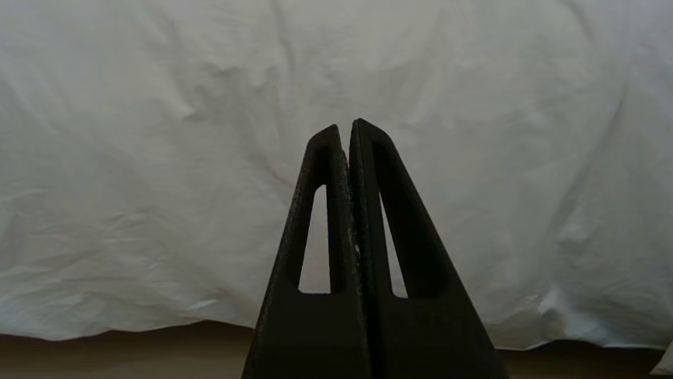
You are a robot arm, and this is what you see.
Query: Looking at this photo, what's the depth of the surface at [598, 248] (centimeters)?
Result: ~53.2 cm.
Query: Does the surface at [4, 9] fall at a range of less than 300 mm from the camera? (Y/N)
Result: N.
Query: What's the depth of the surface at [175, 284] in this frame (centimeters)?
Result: ~53.5 cm.
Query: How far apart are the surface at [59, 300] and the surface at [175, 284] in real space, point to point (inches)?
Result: ~5.5 in.
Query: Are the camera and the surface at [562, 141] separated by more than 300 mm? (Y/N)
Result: Y.
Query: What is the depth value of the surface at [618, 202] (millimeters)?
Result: ~505 mm.
